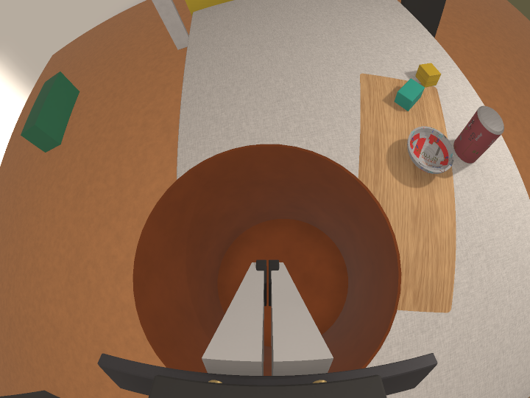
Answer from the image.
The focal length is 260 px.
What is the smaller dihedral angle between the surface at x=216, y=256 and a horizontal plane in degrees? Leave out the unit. 87
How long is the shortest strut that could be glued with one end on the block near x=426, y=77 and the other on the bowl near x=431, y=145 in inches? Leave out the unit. 6.4
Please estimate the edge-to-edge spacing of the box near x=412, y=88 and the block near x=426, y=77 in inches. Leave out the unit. 1.6
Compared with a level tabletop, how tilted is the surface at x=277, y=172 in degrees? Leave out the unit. 87
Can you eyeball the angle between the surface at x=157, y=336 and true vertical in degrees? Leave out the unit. 2
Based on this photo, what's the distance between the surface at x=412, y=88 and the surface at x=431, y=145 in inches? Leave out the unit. 5.6
